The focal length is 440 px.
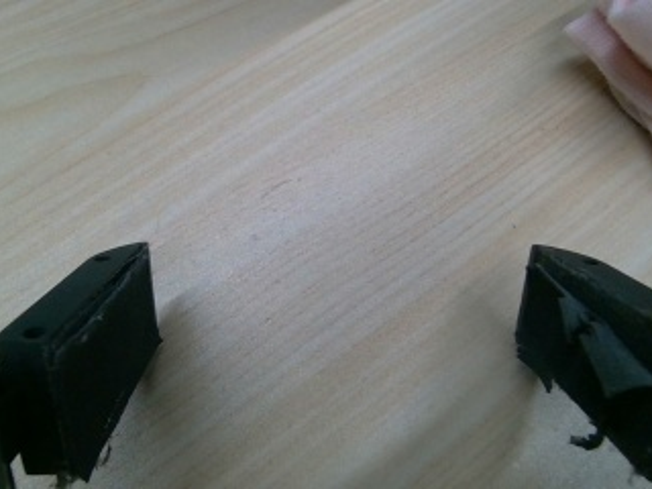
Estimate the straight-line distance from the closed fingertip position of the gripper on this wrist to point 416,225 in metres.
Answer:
0.025

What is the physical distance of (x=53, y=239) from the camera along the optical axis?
4.27 inches

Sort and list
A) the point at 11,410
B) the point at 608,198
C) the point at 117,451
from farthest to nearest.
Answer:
1. the point at 608,198
2. the point at 117,451
3. the point at 11,410

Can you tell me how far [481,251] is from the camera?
113mm

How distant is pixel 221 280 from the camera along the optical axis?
106mm

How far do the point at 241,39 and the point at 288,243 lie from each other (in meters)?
0.077

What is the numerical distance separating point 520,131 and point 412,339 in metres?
0.072

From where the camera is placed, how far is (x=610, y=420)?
70 mm

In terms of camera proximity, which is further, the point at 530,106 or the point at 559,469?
the point at 530,106

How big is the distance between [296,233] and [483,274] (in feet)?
0.155

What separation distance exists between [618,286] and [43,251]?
0.123 m

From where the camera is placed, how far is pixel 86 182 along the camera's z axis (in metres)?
0.117

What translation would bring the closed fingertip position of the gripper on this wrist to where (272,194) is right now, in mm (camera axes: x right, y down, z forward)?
(-17, -21, 4)

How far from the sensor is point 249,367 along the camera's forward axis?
97mm

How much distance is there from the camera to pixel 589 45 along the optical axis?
134mm

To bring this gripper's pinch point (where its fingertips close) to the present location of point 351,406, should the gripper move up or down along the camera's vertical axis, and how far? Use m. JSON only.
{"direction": "down", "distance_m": 0.027}

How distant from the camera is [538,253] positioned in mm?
86

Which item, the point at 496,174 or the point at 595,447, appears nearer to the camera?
the point at 595,447

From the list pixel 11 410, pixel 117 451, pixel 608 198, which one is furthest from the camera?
pixel 608 198

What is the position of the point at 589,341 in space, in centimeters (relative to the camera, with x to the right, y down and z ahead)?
(4.2, 1.5, 7.3)

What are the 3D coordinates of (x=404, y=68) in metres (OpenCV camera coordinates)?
(0.024, -0.056, 0.141)

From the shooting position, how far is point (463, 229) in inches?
4.57

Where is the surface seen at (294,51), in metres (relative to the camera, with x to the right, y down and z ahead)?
(-0.010, -0.062, 0.142)

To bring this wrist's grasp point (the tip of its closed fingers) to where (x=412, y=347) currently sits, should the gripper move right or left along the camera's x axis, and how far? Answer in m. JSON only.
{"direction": "right", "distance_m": 0.017}

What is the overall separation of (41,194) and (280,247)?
6.7cm

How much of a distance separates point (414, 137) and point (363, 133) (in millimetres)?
15
